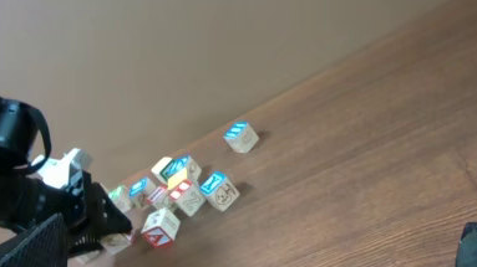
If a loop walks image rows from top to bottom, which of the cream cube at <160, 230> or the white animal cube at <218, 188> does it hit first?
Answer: The white animal cube.
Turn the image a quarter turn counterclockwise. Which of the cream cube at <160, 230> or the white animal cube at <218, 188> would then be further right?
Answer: The cream cube.
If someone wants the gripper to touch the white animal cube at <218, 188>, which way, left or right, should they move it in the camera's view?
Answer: Left.
